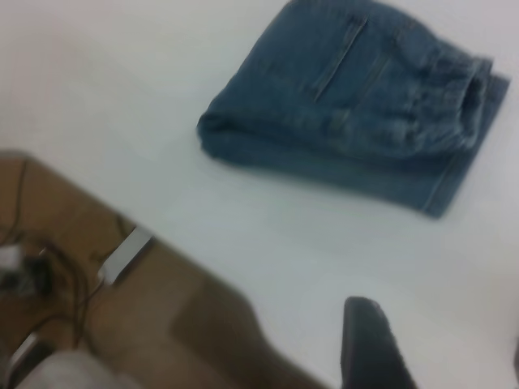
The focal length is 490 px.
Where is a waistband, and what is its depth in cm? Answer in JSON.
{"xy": [454, 90], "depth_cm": 44.9}
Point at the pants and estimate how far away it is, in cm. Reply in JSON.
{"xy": [357, 97], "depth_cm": 50.3}
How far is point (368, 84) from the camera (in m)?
0.505
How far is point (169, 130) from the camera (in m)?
0.543
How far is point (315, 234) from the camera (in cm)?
45.6
